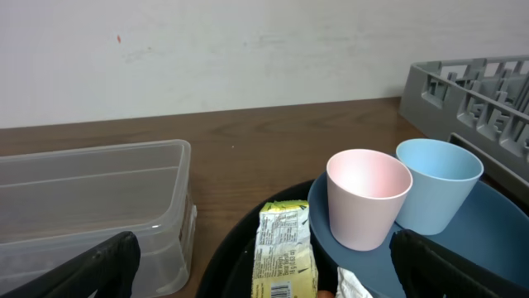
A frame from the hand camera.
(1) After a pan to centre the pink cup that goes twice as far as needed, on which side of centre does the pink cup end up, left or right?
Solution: left
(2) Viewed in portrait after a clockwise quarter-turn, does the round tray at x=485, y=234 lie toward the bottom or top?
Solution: bottom
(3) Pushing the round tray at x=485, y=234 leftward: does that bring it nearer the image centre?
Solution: yes
